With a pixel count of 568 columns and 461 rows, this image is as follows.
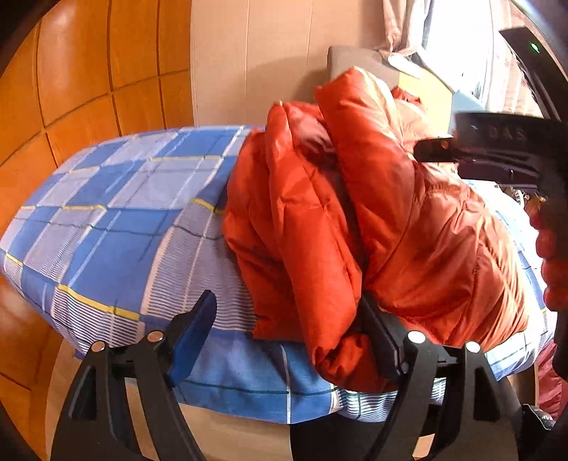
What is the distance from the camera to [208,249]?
24.6 cm

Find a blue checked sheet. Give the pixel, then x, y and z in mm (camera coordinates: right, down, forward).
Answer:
(117, 220), at (-255, -27, 264)

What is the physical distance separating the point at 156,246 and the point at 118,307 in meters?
0.095

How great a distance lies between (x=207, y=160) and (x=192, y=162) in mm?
33

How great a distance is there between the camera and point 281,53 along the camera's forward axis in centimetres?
102.9

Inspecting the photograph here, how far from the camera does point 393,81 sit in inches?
33.36

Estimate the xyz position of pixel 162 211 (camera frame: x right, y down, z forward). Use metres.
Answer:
(-0.183, -0.039, 0.292)

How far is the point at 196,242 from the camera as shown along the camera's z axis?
25.2 centimetres

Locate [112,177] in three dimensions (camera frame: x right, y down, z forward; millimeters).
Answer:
(-360, -126, 340)

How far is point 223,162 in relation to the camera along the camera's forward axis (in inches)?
15.75

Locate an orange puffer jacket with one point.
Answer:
(355, 220)

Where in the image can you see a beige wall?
(256, 64)

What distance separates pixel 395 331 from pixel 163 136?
0.643 m

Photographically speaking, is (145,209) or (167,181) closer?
(145,209)

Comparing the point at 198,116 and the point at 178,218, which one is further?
the point at 198,116

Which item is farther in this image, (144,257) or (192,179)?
(192,179)

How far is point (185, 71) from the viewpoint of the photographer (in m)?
1.049

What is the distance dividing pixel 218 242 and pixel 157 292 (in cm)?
9.6

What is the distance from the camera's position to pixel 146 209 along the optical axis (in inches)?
11.42

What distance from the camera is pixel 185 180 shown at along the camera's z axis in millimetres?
354
